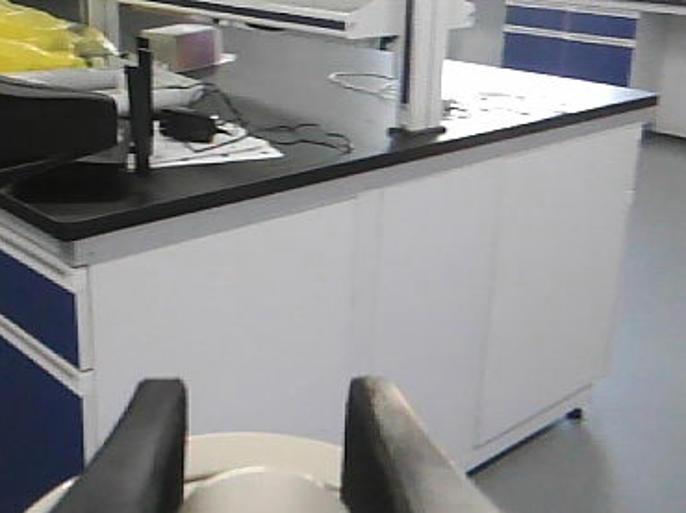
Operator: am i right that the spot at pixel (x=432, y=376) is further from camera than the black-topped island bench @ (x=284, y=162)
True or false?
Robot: true
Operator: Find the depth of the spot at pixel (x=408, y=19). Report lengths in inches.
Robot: Looks like 59.5 in.
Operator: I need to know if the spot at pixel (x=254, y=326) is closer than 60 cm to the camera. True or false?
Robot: false
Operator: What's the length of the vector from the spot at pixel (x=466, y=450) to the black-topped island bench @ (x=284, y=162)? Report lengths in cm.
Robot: ~79.2 cm
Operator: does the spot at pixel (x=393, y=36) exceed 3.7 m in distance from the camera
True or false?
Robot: false
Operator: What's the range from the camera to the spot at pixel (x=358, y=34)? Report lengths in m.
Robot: Approximately 1.486 m.
